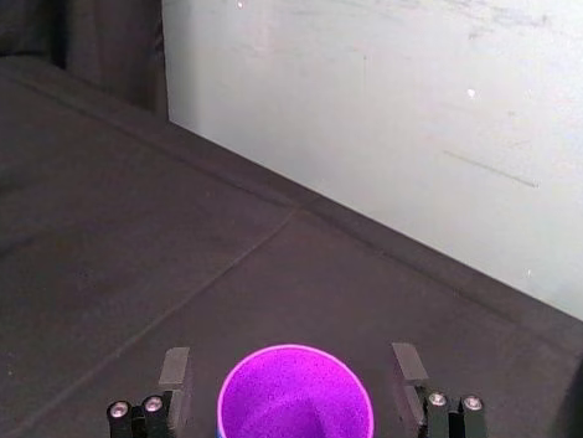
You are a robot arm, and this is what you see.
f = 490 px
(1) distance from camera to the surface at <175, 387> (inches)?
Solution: 6 in, roughly.
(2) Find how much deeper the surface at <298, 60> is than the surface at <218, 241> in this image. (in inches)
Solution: I'd say 13 in.
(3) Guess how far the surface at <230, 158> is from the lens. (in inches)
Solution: Depth: 21 in.
